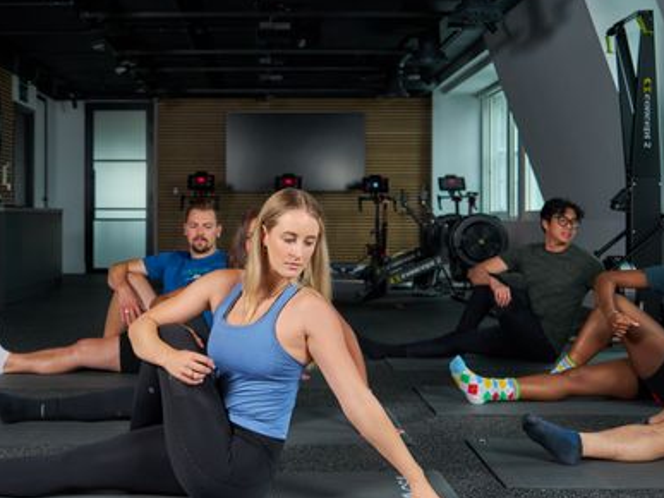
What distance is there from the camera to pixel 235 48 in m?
10.6

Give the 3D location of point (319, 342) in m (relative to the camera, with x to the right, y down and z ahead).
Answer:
(-0.03, 0.25, 2.47)

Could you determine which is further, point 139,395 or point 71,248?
point 71,248

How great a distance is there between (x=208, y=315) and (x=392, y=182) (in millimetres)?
10961

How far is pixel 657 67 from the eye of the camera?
8033 mm

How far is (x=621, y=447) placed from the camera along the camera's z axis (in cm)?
350

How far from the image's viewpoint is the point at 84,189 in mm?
14380

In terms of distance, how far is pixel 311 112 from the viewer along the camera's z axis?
14.3 m

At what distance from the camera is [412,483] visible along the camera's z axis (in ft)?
8.51

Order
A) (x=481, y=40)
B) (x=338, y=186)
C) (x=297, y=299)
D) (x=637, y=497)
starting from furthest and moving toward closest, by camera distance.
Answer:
(x=338, y=186)
(x=481, y=40)
(x=637, y=497)
(x=297, y=299)

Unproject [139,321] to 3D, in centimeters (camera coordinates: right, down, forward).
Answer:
(-56, 21, 264)

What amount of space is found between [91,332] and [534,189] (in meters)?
6.90

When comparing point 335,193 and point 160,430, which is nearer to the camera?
point 160,430

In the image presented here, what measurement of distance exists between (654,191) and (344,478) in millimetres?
4793

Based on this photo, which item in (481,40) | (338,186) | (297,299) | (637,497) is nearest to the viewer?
(297,299)

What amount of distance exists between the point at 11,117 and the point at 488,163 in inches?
276

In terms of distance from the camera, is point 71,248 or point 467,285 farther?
point 71,248

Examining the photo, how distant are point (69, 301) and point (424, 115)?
6826mm

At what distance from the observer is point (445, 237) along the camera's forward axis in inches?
400

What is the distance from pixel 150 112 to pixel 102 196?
5.09 feet

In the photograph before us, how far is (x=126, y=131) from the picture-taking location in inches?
572

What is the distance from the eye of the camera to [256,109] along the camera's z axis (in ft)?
47.4

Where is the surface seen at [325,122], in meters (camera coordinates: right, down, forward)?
(-0.12, -1.94, 14.20)
